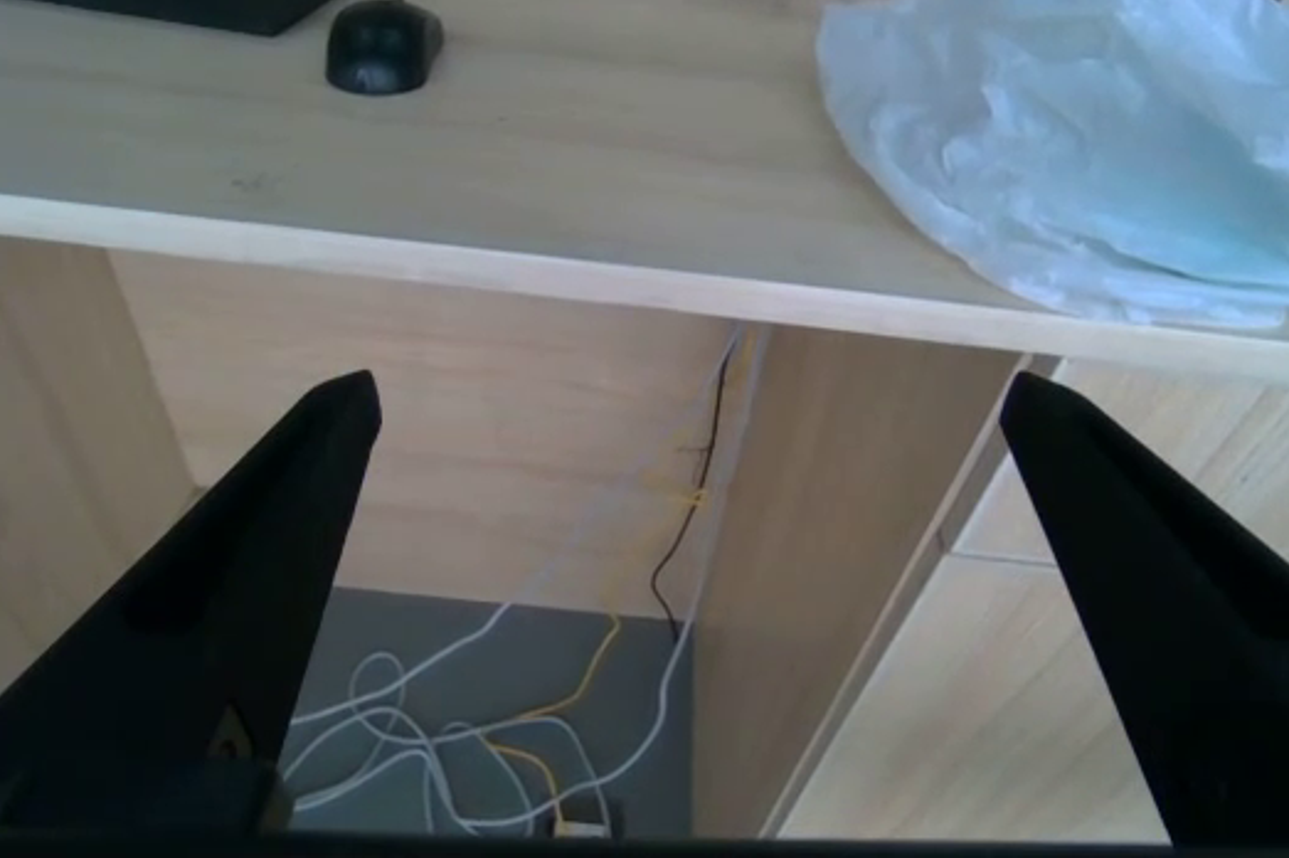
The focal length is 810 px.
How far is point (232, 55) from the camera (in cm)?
47.6
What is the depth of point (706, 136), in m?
0.449
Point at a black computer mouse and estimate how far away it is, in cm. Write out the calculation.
Location: (383, 45)
Edges: (329, 48), (439, 48)
Apparent size = 439 - 329 = 110 px
True size: about 6.6 cm
Depth = focal length * true size / apparent size = 810 * 6.6 / 110 = 48.6 cm
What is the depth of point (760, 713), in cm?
85.3
